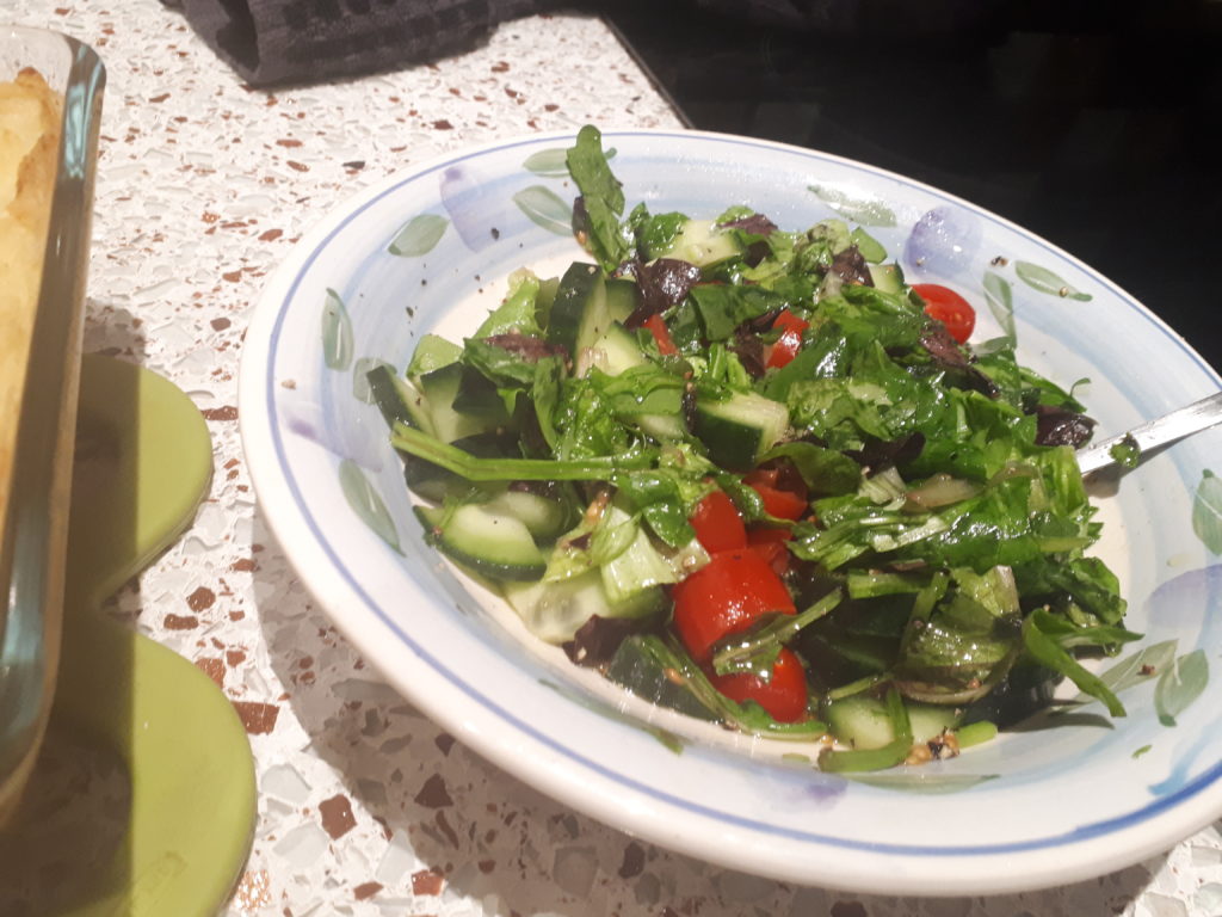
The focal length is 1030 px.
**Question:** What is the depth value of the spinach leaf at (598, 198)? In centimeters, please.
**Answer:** About 30.7 centimeters

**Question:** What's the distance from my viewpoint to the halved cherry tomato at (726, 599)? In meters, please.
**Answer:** About 0.221 meters

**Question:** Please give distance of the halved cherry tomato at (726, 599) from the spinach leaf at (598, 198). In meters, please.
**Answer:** About 0.141 meters

